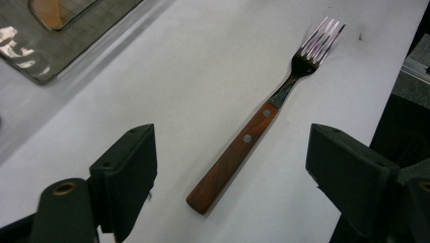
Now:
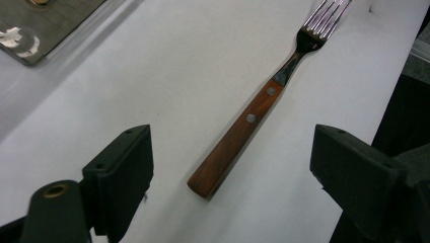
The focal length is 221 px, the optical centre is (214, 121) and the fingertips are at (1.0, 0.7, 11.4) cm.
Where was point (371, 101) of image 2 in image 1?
[362, 123]
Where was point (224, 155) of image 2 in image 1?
[222, 173]
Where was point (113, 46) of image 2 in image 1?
[119, 67]
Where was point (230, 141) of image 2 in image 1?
[228, 160]
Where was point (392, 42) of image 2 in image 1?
[381, 67]
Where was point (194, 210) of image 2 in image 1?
[191, 226]
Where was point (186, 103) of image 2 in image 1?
[186, 123]
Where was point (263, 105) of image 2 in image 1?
[259, 126]
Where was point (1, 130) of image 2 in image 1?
[10, 145]
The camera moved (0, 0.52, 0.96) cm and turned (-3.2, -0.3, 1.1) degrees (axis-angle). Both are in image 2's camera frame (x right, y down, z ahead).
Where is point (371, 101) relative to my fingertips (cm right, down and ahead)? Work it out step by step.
Match in image 1: (362, 123)
Lens distortion: small
With the camera's turn undone = (362, 123) rotated by (3.2, 0.3, -1.1) degrees = (364, 108)
Parallax in x = 364 - 371 = -7 px, too small to triangulate
Estimated depth ≈ 17.4 cm
Right of the camera = (x - centre x) * depth / focal length = (371 - 214) * 17.4 / 221 = 12.4 cm
Down from the camera = (y - centre y) * depth / focal length = (101 - 121) * 17.4 / 221 = -1.6 cm
Offset = (right, down, depth) - fingertips = (12.4, -1.6, 17.4) - (1.0, 0.7, 11.4) = (11.4, -2.3, 6.0) cm
Between the fingers? no
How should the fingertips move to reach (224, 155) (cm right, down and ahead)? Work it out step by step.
Match in image 1: (222, 173)
Lens distortion: small
With the camera's turn undone = (222, 173) rotated by (3.2, 0.3, -1.1) degrees = (224, 160)
Parallax in y = 160 - 155 = 5 px, too small to triangulate
Estimated depth ≈ 14.6 cm
Right of the camera = (x - centre x) * depth / focal length = (224 - 214) * 14.6 / 221 = 0.7 cm
Down from the camera = (y - centre y) * depth / focal length = (155 - 121) * 14.6 / 221 = 2.2 cm
Offset = (right, down, depth) - fingertips = (0.7, 2.2, 14.6) - (1.0, 0.7, 11.4) = (-0.3, 1.5, 3.2) cm
Between the fingers? no
